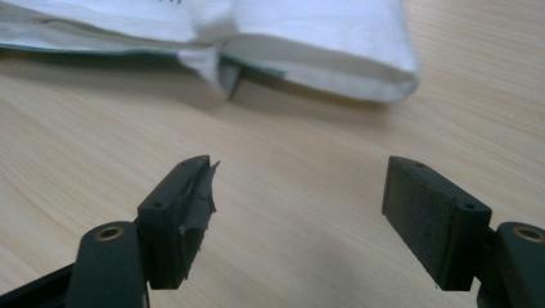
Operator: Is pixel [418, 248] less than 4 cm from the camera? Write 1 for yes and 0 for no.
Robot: 0
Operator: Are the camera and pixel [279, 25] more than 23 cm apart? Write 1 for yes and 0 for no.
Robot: 0
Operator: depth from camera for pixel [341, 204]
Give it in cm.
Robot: It's about 15.1 cm away.
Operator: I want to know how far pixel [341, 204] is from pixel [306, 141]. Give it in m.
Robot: Best guess: 0.045 m.
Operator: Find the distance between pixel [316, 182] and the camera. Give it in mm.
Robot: 158 mm, roughly.
